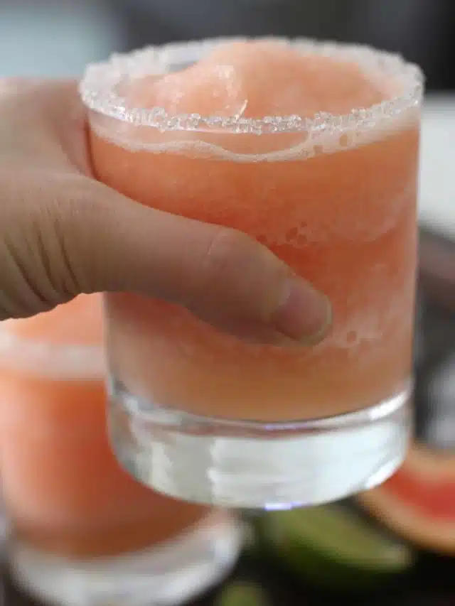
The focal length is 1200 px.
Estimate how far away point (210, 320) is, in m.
0.277
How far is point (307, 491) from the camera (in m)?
0.300
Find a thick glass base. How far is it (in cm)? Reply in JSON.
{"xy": [259, 452], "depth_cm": 29.5}
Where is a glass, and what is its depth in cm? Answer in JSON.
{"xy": [308, 224], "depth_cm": 27.4}
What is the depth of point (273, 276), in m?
0.267
